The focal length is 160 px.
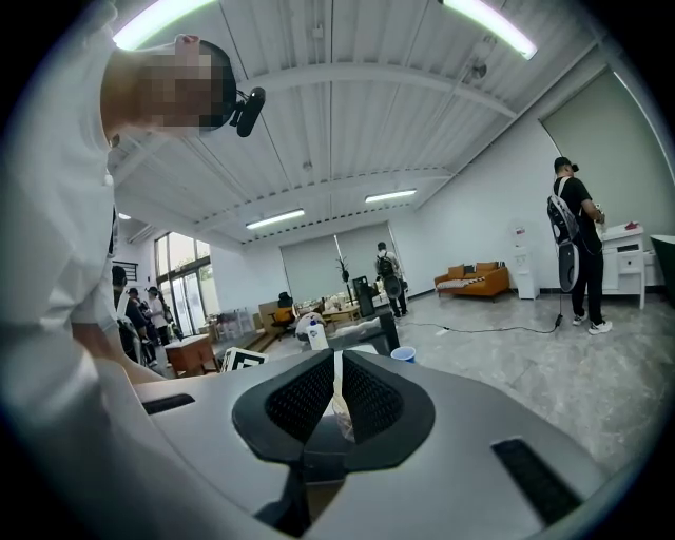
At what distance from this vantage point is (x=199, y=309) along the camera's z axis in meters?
4.420

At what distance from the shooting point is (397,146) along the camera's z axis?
205.4 cm

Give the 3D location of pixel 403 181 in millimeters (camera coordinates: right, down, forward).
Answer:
(1345, -1886, 2944)

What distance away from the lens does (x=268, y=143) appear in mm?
1538

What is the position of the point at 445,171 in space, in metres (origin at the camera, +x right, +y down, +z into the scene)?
(2.375, -2.246, 2.815)

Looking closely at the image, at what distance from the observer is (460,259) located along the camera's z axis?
134.63 inches

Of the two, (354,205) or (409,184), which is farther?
(354,205)

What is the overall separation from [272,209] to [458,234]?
13.805ft

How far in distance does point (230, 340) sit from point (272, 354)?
155.2 cm

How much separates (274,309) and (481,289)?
193.58 inches

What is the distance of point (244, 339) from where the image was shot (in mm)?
3501

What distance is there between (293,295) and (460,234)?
4.816m

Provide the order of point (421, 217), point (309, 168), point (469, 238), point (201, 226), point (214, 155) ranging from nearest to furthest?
point (214, 155) < point (309, 168) < point (201, 226) < point (469, 238) < point (421, 217)

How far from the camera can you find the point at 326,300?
4.712 metres

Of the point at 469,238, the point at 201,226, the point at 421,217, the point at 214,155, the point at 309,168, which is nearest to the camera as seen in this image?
the point at 214,155

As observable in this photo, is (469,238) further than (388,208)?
No

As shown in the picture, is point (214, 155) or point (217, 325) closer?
point (214, 155)

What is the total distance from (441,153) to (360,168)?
163.4 cm

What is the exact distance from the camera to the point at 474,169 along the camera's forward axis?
2.333 metres

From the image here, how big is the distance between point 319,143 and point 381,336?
2328 mm

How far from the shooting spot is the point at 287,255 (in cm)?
473.3

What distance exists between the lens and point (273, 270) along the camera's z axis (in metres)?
4.508

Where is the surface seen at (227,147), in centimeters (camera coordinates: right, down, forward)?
(-130.9, -146.3, 134.8)
